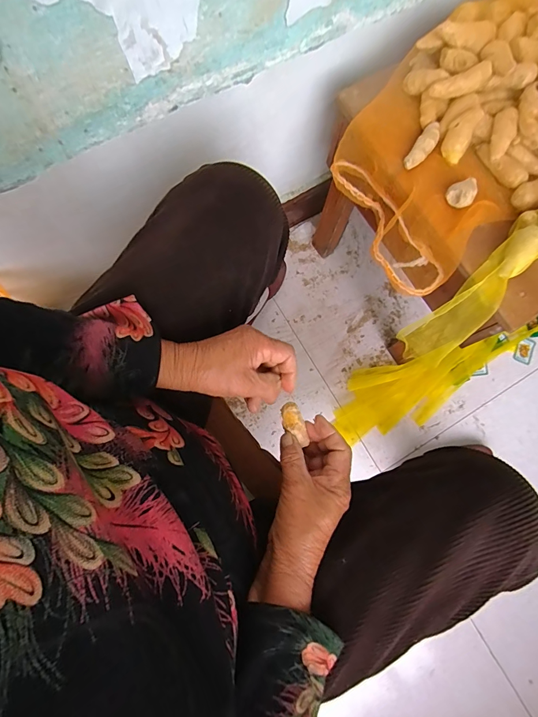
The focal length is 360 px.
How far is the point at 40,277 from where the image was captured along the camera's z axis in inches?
22.80

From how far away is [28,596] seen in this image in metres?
0.139

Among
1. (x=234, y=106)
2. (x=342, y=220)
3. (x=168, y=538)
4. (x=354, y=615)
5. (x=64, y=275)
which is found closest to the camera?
(x=168, y=538)

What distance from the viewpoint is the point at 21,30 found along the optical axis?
12.72 inches

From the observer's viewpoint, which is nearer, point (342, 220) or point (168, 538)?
point (168, 538)

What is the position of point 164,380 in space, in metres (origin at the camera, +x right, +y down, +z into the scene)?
(-0.094, 0.019, 0.321)

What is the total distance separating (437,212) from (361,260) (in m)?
0.436

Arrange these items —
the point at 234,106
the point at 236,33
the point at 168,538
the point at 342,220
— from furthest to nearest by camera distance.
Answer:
the point at 342,220
the point at 234,106
the point at 236,33
the point at 168,538

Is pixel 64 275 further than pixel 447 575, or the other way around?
pixel 64 275

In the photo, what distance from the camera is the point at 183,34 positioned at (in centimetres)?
39.4

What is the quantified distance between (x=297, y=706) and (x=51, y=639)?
20.2cm

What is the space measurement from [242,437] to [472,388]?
0.616 metres

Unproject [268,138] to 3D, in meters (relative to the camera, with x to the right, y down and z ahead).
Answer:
(-0.001, -0.371, 0.606)

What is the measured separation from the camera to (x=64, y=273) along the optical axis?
59.9 centimetres

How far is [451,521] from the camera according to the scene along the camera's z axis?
0.327 meters

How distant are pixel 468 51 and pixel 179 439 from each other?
1.952 ft

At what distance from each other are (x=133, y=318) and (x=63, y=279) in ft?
1.202

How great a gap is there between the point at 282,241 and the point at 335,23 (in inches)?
12.46

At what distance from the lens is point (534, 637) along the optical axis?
0.745 meters

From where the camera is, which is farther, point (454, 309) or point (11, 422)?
point (454, 309)

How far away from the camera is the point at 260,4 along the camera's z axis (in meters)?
0.410

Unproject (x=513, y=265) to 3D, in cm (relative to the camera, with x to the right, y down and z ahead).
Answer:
(29.3, -11.2, 42.9)

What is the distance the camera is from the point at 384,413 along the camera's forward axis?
2.632ft
